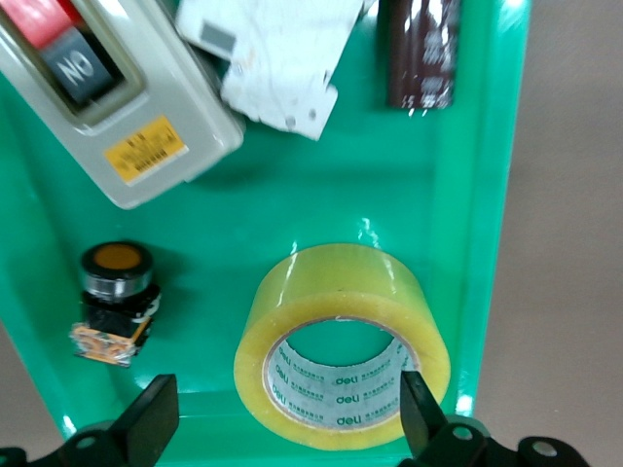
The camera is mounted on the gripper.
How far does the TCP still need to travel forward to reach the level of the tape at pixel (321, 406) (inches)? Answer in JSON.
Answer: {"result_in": 2.2}
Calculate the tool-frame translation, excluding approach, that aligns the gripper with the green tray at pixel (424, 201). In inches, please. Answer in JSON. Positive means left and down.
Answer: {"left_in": -2.7, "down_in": -3.1}
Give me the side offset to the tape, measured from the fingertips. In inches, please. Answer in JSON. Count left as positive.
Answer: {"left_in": -0.6}
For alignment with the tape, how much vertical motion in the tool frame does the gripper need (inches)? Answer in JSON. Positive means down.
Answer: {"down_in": 1.7}
